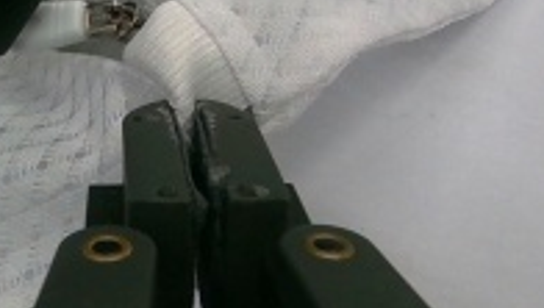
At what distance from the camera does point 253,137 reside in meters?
0.093

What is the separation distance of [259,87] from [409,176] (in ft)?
0.184

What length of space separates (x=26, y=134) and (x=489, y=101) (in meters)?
0.126

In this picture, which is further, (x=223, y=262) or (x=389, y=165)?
(x=389, y=165)

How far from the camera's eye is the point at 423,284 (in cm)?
14.1

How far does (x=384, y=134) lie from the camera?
16.8 centimetres

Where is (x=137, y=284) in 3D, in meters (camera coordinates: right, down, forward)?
(-0.014, 0.014, 0.063)

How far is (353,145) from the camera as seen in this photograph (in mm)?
164

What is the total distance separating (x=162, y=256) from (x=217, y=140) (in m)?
0.022

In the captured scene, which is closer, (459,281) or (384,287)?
(384,287)

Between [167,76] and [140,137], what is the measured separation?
18 millimetres

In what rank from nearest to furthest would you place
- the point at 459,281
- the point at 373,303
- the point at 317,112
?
the point at 373,303 < the point at 459,281 < the point at 317,112

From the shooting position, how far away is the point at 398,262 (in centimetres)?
14.3

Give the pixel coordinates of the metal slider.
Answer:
[117,18]

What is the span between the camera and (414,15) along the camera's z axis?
0.177m

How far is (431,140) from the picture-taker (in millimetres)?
169

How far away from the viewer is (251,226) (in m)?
0.078

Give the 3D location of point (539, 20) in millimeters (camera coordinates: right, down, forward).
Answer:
(82, -42, 207)
